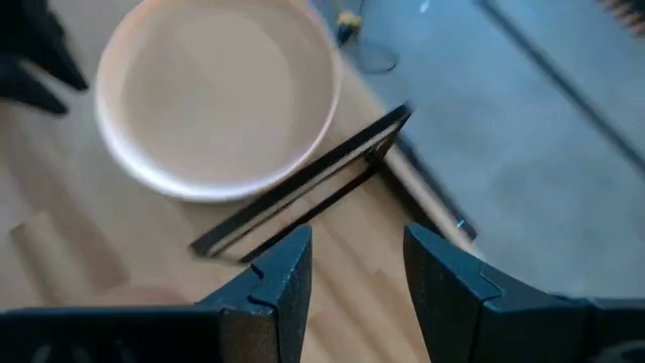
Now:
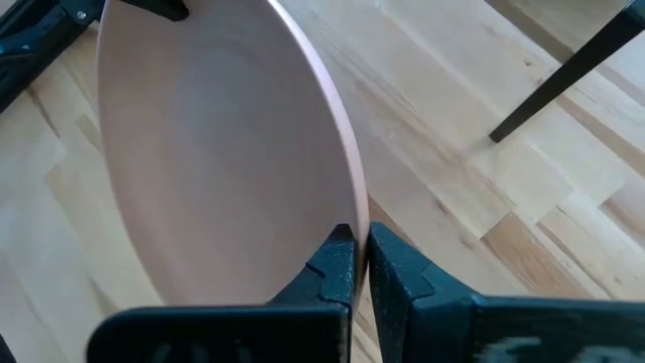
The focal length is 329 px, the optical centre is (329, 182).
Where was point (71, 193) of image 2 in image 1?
out of view
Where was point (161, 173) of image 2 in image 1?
out of view
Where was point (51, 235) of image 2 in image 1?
out of view
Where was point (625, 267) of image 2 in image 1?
out of view
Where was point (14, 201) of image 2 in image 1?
out of view
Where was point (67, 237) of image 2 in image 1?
out of view
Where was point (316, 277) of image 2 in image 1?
on the gripper
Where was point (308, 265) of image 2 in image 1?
on the gripper
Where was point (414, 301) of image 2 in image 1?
on the gripper
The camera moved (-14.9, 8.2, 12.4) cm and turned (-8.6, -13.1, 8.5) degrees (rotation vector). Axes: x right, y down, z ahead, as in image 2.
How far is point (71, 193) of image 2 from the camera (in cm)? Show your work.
Match in image 1: out of view, so can't triangulate
Estimated depth ≈ 36.6 cm
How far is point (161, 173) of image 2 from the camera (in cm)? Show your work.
Match in image 1: out of view, so can't triangulate
Estimated depth ≈ 18.6 cm
